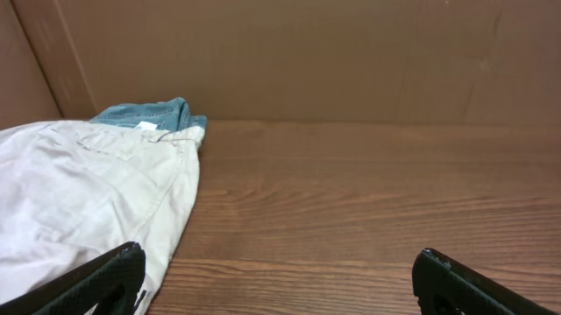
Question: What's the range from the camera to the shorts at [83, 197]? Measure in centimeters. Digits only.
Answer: 33.6

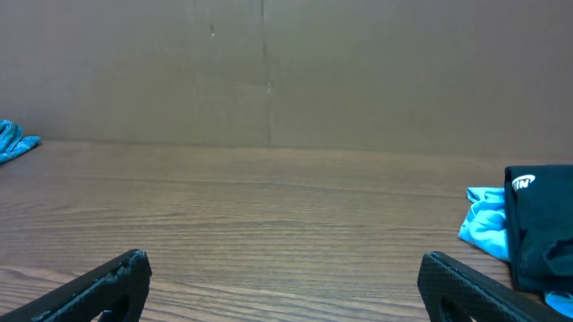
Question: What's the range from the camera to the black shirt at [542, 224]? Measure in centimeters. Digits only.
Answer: 29.5

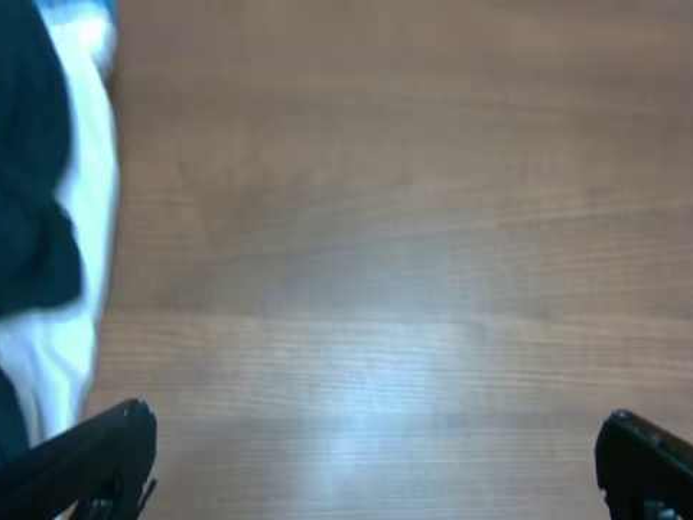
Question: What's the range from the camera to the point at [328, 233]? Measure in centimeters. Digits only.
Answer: 36.9

